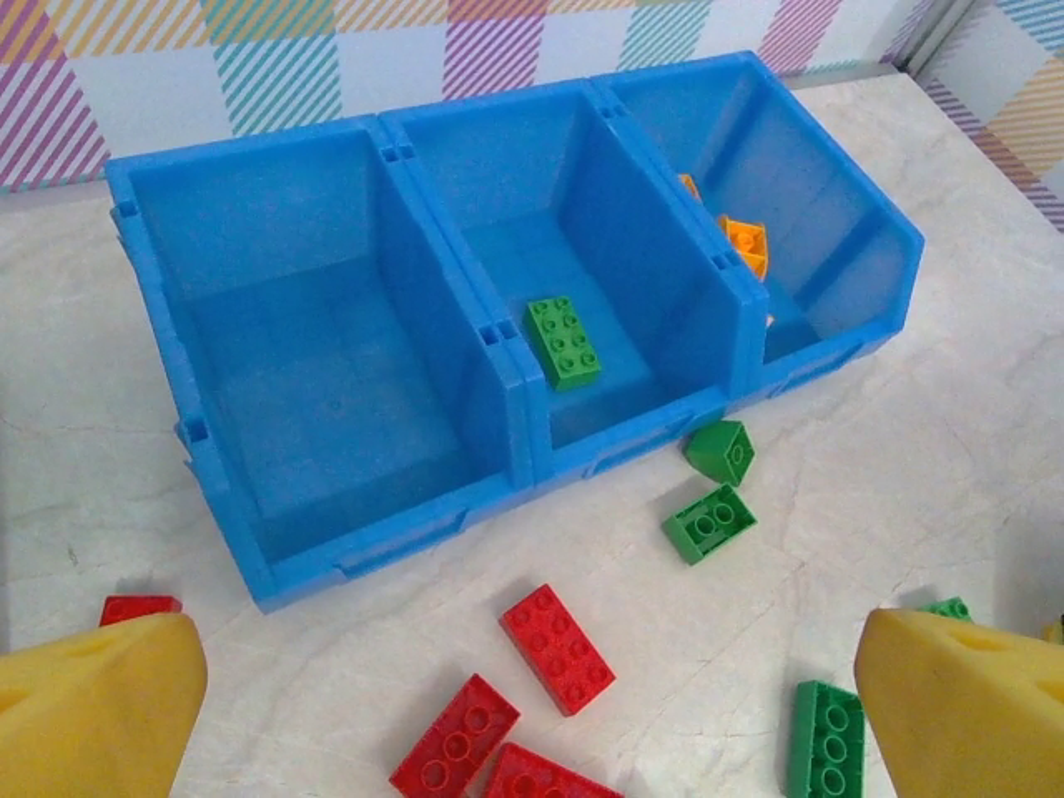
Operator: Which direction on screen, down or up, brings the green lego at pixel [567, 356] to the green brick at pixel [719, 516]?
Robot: down
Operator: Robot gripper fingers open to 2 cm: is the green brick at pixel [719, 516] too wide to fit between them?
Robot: yes
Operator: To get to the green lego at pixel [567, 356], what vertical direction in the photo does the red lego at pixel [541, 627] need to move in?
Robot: up
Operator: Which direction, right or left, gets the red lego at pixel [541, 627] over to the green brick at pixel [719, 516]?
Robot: right
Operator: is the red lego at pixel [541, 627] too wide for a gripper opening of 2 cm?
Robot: yes
